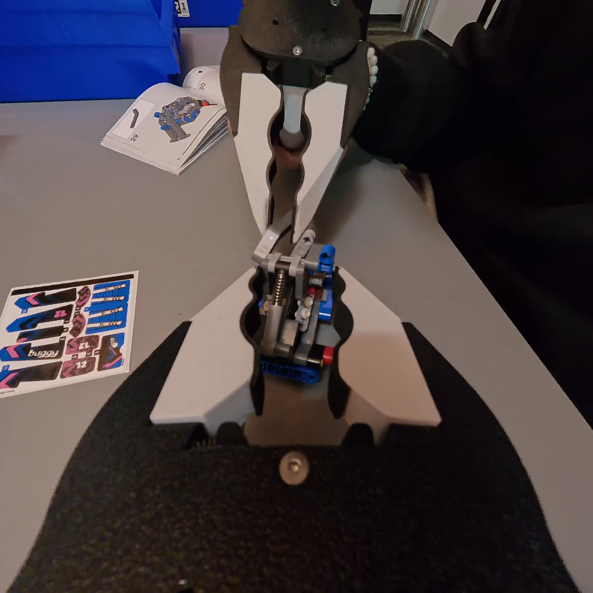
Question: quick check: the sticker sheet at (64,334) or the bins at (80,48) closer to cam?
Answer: Should be the sticker sheet.

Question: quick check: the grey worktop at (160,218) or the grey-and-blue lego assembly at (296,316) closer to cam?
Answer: Should be the grey-and-blue lego assembly.

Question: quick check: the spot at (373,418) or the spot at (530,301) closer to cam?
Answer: Should be the spot at (373,418).

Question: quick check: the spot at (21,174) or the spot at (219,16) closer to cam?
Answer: Should be the spot at (21,174).

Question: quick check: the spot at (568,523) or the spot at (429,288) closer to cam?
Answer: Should be the spot at (568,523).

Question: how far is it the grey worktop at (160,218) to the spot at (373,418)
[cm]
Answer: Just about 23.6 cm.

